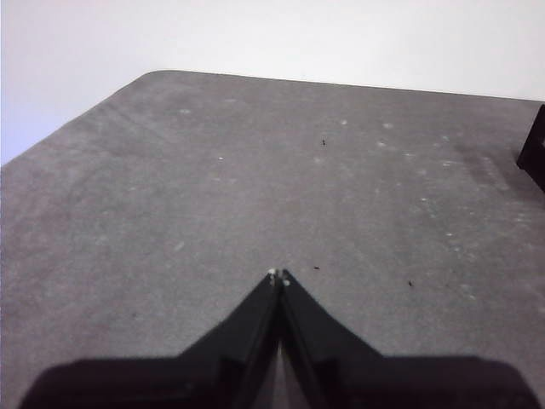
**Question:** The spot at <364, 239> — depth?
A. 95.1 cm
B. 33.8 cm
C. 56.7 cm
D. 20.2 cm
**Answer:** B

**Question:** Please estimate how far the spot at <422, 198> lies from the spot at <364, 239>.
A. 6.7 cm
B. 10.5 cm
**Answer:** B

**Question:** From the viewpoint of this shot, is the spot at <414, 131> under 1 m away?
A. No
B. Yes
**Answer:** B

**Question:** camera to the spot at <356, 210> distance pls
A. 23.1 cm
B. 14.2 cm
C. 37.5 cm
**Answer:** C

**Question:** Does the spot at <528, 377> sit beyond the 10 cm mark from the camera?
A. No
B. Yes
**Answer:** B

